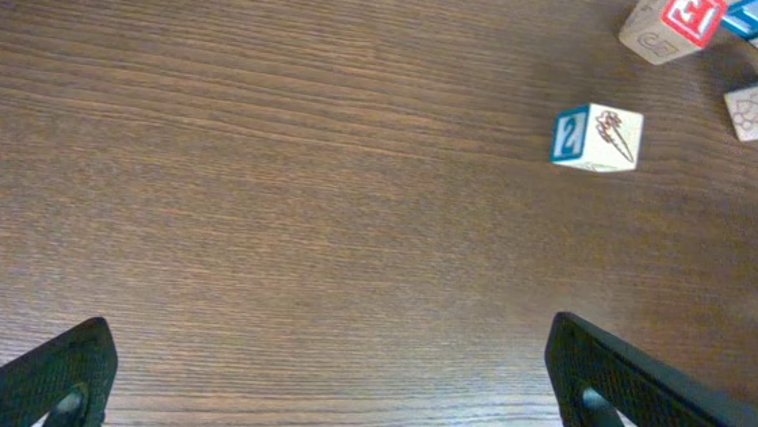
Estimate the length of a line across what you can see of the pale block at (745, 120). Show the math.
True size: about 3.1 cm
Opposite edges: (745, 88), (745, 140)
Size in the image = 140 - 88 = 52 px
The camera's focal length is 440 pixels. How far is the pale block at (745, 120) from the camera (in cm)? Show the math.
Depth = focal length * true size / size in the image = 440 * 3.1 / 52 = 26.2 cm
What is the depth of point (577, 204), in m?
0.258
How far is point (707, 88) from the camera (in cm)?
26.9
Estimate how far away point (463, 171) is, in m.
0.251
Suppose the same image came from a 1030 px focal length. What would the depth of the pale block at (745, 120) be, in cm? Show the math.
Depth = focal length * true size / size in the image = 1030 * 3.1 / 52 = 61.4 cm
